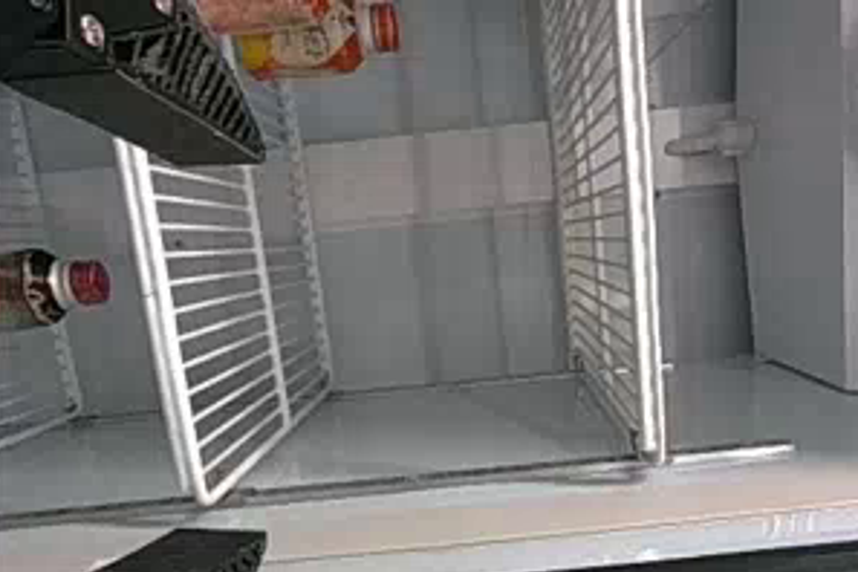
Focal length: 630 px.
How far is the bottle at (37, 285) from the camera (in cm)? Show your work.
Real size ~ 6.5 cm
Edges: (33, 248), (43, 326)
Apparent size = sqrt((43 - 33)**2 + (326 - 248)**2) = 79 px
Distance from the camera = focal length * real size / apparent size = 630 * 6.5 / 79 = 51.8 cm
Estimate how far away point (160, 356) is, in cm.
36.1
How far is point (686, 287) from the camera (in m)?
0.711
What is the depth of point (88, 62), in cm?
12.3
